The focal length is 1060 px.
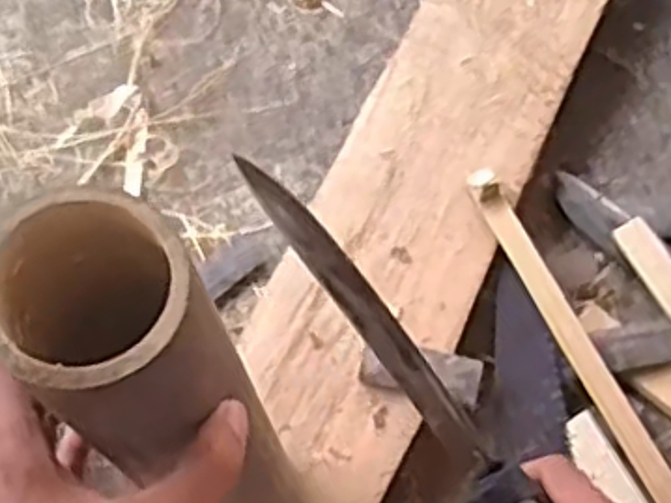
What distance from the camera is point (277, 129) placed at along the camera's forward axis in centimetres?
80.4

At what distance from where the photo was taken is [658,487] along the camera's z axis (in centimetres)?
64.2

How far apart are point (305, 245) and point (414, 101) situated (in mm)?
271

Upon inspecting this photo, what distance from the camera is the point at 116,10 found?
2.805 feet

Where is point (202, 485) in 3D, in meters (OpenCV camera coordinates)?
(-0.044, 0.078, 0.355)

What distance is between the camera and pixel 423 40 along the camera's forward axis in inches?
29.86

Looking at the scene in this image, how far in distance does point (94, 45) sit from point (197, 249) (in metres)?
0.209

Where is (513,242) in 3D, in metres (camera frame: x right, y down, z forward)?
(0.117, -0.006, 0.693)

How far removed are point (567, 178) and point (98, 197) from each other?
0.494 meters

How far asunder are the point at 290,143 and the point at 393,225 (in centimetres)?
13.6

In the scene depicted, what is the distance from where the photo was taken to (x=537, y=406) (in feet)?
2.192

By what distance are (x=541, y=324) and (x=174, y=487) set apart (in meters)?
0.381

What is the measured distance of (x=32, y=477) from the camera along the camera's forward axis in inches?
13.81

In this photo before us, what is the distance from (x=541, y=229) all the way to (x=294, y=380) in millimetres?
211

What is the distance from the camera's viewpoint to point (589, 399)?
0.665 m

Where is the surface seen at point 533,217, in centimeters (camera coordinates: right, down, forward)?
(14.0, -2.4, 74.5)

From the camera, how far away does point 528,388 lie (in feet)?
2.214

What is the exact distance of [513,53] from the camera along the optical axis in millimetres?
746
